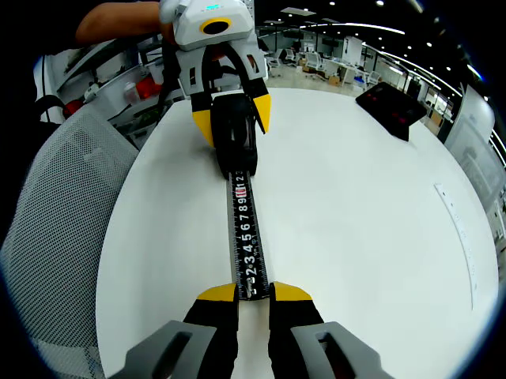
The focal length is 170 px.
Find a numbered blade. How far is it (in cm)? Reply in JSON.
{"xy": [251, 280], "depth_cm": 11.6}
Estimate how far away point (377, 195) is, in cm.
17.2
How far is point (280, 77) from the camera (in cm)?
295.4
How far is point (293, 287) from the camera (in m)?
0.089
